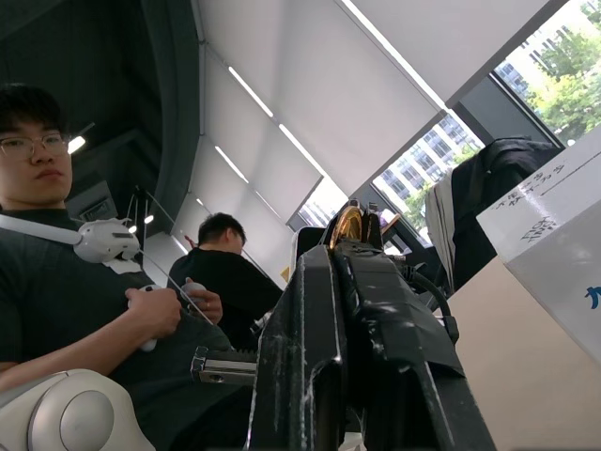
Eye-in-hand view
**Question:** Which one is less deep in the scene, point (33,280) or point (567,295)?
**Answer:** point (567,295)

**Question:** Point (331,227) is further than point (267,348) by how much (cm)? Round it. Don't use digits.
**Answer:** five centimetres

**Question:** does point (141,350) sit further than 80 centimetres away from the lens
**Answer:** no

**Question:** Point (92,428) and point (346,255): which of them is farther from the lens?
**Answer:** point (92,428)

**Question:** Any idea how far point (567,295) is from point (92,428) (cm)? Round it. Don't use digits.
**Answer:** twenty-eight centimetres

